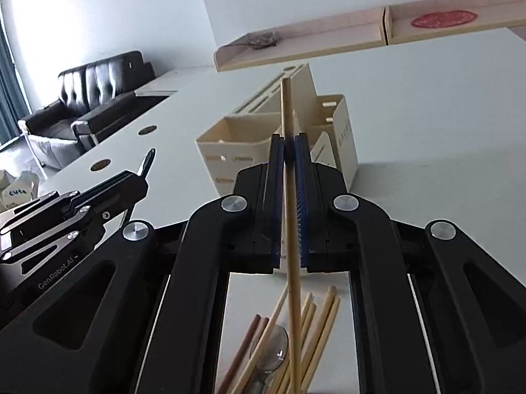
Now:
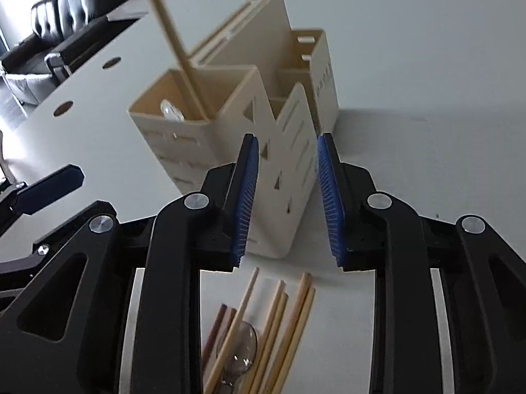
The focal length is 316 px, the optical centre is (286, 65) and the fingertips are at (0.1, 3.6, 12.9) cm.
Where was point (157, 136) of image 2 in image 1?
[217, 161]
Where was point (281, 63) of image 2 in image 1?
[310, 122]
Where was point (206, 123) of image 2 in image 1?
[260, 145]
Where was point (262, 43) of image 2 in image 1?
[294, 105]
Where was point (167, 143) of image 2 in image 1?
[226, 166]
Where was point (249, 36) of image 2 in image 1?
[284, 97]
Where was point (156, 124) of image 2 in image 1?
[219, 149]
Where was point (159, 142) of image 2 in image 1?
[219, 166]
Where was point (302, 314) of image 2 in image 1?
[328, 321]
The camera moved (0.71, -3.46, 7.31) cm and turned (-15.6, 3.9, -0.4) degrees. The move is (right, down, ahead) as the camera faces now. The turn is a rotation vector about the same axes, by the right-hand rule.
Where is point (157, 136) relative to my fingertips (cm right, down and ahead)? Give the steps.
Same point in image 1: (217, 161)
Lens distortion: noticeable, but triangulation still works here
Without the rotation = (217, 161) rotated by (15.6, -3.9, 0.4) degrees = (197, 72)
Disparity in y = 72 - 136 = -64 px
Pixels from centre = 72 - 65 = 7 px
Depth = (focal length · move down - pixels from centre · move ahead) / disparity = (316 · (-3.46) - 7 · 7.31) / (-64) = (-1093.36 - 51.17) / (-64) = -1144.53 / (-64) = 17.9 cm
Right of the camera ≈ -7.9 cm
Down from the camera ≈ 4.4 cm
From the fingertips = (right, down, depth) - fingertips = (-7.9, 4.4, 17.9) - (0.1, 3.6, 12.9) = (-8.0, 0.8, 5.0) cm
Between the fingers? no
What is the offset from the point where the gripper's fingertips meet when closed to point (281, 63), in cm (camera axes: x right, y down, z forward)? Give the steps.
Same point in image 1: (310, 122)
Lens distortion: small
Without the rotation = (310, 122) rotated by (15.6, -3.9, 0.4) degrees = (288, 35)
Disparity in y = 35 - 63 = -28 px
Pixels from centre = 35 - 65 = -30 px
Depth = (focal length · move down - pixels from centre · move ahead) / disparity = (316 · (-3.46) - (-30) · 7.31) / (-28) = (-1093.36 - (-219.3)) / (-28) = -874.06 / (-28) = 31.2 cm
Right of the camera = (x - centre x) · depth / focal length = (281 - 286) · 31.2 / 316 = -0.5 cm
Down from the camera = (y - centre y) · depth / focal length = (63 - 65) · 31.2 / 316 = -0.2 cm
From the fingertips = (right, down, depth) - fingertips = (-0.5, -0.2, 31.2) - (0.1, 3.6, 12.9) = (-0.6, -3.8, 18.3) cm
Between the fingers? no
